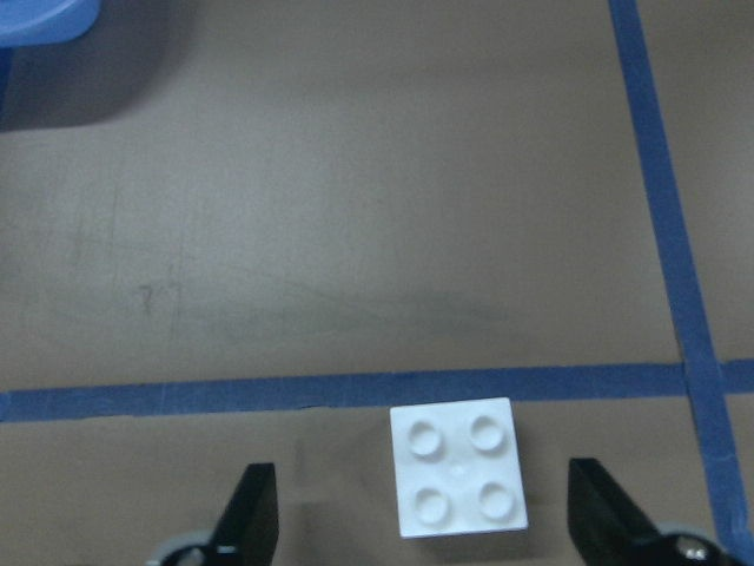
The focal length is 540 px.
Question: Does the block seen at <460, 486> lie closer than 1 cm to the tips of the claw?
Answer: no

